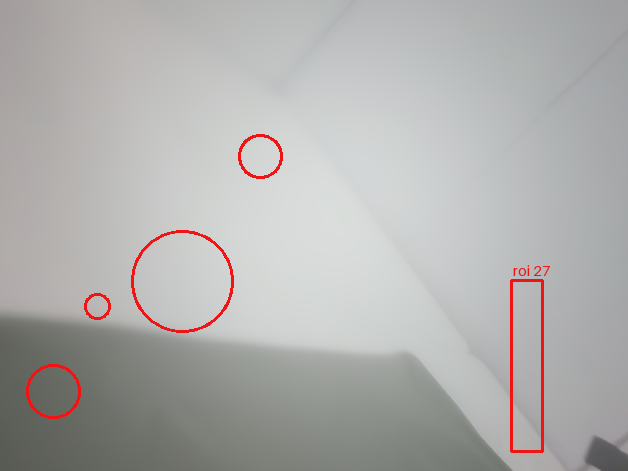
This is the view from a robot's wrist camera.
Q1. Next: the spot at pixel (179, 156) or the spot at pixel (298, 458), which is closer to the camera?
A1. spot at pixel (298, 458)

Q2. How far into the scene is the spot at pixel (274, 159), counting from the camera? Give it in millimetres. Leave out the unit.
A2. 889

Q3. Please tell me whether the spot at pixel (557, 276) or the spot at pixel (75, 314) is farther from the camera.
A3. spot at pixel (557, 276)

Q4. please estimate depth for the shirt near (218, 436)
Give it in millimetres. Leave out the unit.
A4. 380

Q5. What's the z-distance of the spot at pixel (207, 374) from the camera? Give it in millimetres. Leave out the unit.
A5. 417

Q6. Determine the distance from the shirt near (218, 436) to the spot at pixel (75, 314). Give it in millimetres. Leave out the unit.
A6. 98

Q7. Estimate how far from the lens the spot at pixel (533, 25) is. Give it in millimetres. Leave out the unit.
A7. 971

